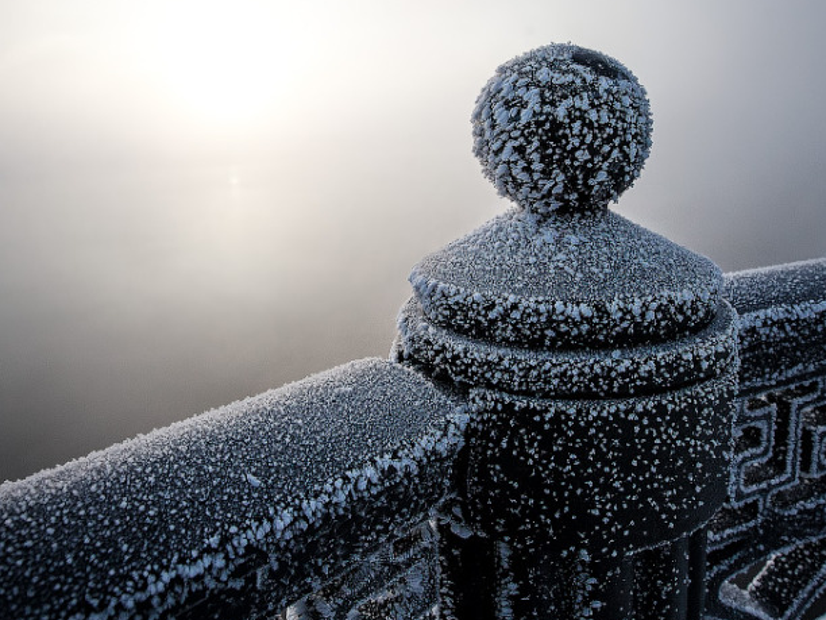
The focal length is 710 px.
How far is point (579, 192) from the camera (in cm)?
45.7
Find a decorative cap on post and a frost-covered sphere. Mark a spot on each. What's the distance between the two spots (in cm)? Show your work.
Decorative cap on post: at (558, 243), depth ~ 46.2 cm
Frost-covered sphere: at (562, 130), depth ~ 44.3 cm
Difference in the image plane ~ 7.1 cm
Depth difference = 46.2 - 44.3 = 1.9 cm
Total distance = sqrt(difference in the image plane**2 + depth difference**2) = sqrt(7.1**2 + 1.9**2) = 7.3 cm
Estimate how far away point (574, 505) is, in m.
0.43
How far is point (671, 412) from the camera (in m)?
0.43
